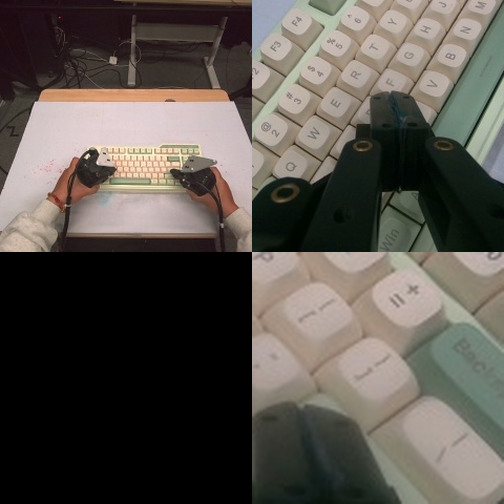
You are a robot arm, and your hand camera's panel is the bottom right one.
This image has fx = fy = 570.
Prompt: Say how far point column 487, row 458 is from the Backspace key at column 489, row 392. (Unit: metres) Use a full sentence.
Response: Taking depth into account, point column 487, row 458 and the Backspace key at column 489, row 392 are 0.015 m apart.

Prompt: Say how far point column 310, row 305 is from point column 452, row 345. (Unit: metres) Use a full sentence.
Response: Taking depth into account, point column 310, row 305 and point column 452, row 345 are 0.032 m apart.

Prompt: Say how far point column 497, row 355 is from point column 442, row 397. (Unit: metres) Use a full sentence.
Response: Taking depth into account, point column 497, row 355 and point column 442, row 397 are 0.016 m apart.

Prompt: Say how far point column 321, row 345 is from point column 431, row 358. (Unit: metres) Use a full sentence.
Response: Taking depth into account, point column 321, row 345 and point column 431, row 358 are 0.024 m apart.

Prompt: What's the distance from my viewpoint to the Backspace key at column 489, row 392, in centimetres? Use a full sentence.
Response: The distance between the lens and the Backspace key at column 489, row 392 is 13.0 cm.

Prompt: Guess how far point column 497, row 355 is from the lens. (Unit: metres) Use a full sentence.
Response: Seen from the camera, point column 497, row 355 lies at a depth of 0.135 m.

